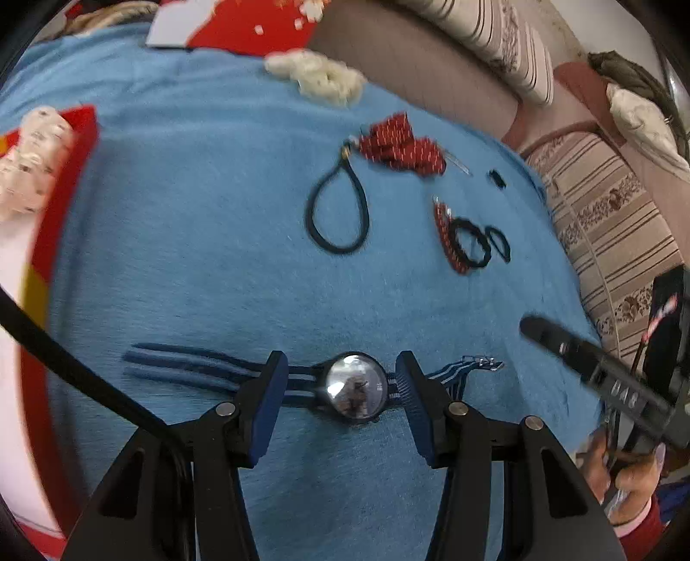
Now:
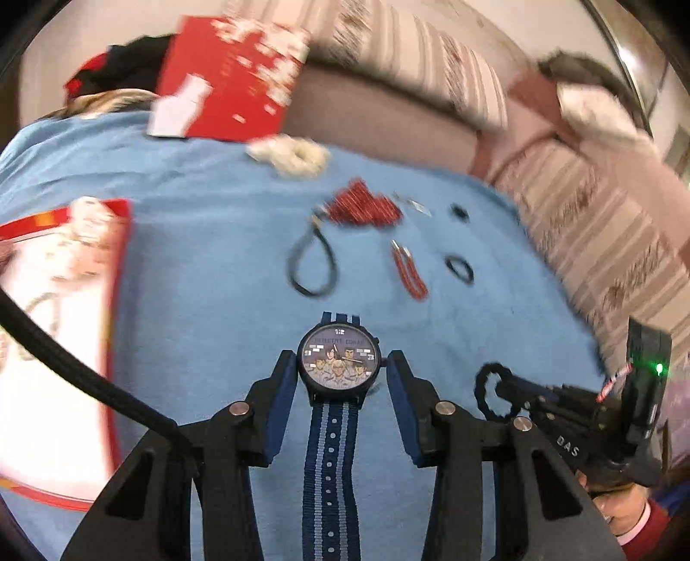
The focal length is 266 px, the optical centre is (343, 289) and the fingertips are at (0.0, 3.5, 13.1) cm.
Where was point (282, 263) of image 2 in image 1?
[298, 202]
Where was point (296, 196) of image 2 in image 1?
[322, 119]
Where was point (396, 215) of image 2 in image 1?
[439, 165]
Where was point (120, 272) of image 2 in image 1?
[67, 207]
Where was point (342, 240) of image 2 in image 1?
[375, 183]
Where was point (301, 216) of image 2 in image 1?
[327, 145]
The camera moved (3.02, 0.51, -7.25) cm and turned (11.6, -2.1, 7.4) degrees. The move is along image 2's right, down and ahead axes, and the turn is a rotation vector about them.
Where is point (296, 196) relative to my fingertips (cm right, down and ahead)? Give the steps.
In image 1: (322, 119)
Lens distortion: too large to triangulate
Depth ≈ 33.1 cm
Right of the camera ≈ -6.1 cm
Down from the camera ≈ -12.2 cm
From the fingertips = (right, down, depth) − fingertips = (-6.1, -12.2, 33.1) − (0.0, 3.5, 13.1) = (-6.1, -15.7, 20.0) cm
Would closing now pinch that exact spot? no
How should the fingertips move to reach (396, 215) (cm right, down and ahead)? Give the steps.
In image 1: (439, 165)
Lens distortion: too large to triangulate
Depth ≈ 34.8 cm
Right of the camera ≈ 7.3 cm
Down from the camera ≈ -10.0 cm
From the fingertips = (right, down, depth) − fingertips = (7.3, -10.0, 34.8) − (0.0, 3.5, 13.1) = (7.3, -13.5, 21.7) cm
Would closing now pinch that exact spot? no
